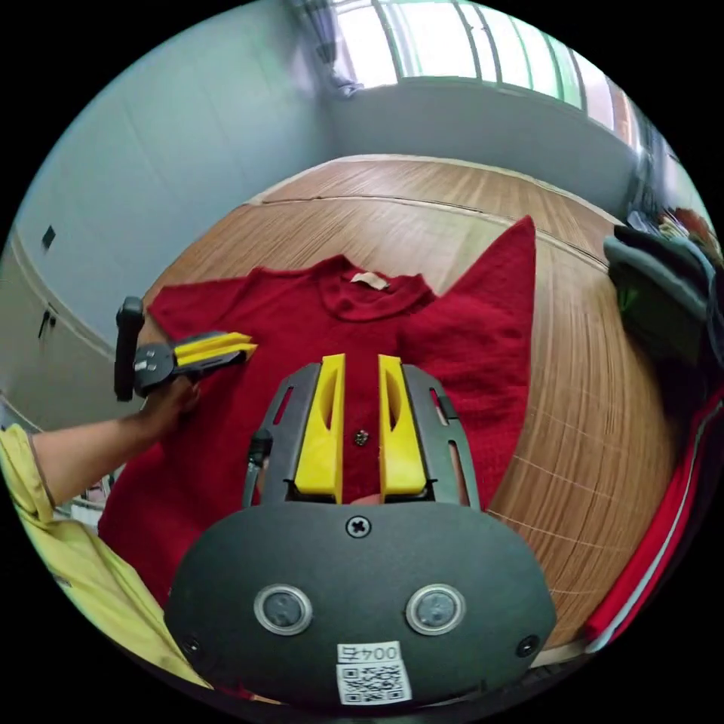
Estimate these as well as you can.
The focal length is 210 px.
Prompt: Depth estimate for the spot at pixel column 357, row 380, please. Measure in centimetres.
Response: 24.6 centimetres

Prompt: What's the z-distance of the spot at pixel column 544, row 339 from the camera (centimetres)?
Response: 22.4 centimetres

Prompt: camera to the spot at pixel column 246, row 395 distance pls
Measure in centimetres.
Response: 26.7 centimetres

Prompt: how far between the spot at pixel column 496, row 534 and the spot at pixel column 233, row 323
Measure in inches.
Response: 16.4 inches

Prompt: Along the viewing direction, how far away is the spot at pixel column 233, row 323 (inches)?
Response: 13.0 inches

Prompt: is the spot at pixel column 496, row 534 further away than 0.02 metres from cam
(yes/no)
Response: Yes

